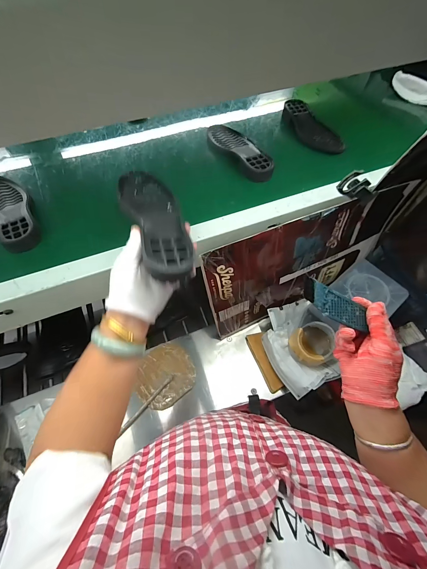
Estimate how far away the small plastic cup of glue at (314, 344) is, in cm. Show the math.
Endpoints: (288, 344), (334, 344)
Physical size ≈ 11.3 cm
Apparent size = 334 − 288 = 46 px
Focal length ≈ 260 px
Depth = focal length × physical size ÷ apparent size = 260 × 11.3 ÷ 46 = 63.9 cm
